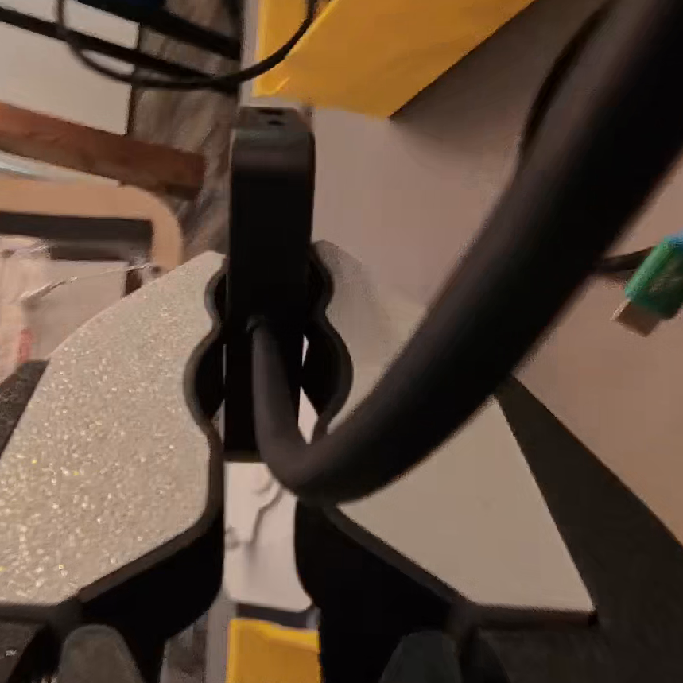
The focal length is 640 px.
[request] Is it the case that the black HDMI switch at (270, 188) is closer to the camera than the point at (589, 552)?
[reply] No
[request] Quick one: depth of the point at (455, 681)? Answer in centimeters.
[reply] 6.1
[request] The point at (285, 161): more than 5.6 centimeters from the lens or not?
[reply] Yes
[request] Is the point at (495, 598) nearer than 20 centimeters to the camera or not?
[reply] Yes
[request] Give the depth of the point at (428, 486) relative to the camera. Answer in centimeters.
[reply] 7.9
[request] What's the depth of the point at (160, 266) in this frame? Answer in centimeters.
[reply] 41.8
